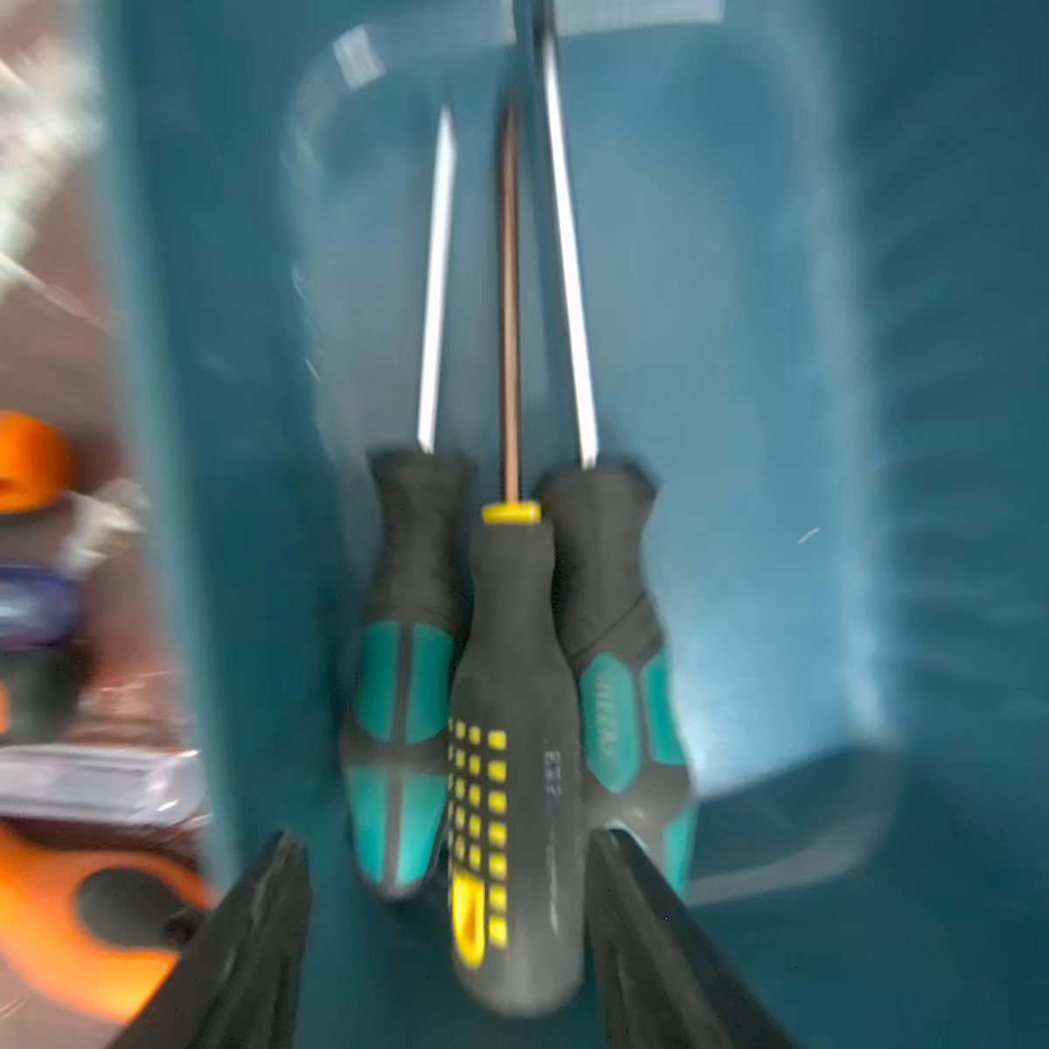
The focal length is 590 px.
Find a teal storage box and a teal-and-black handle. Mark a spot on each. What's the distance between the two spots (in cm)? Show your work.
Teal storage box: at (899, 260), depth ≈ 13.4 cm
Teal-and-black handle: at (596, 504), depth ≈ 13.1 cm
Difference across the image ≈ 8.8 cm
Depth difference = 13.4 − 13.1 = 0.3 cm
Total distance = √(difference across the image² + depth difference²) = √(8.8² + 0.3²) = 8.8 cm
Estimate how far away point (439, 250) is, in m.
0.147
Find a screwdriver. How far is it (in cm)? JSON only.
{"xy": [392, 737], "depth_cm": 13.1}
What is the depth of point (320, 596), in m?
0.143
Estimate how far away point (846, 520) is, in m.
0.151
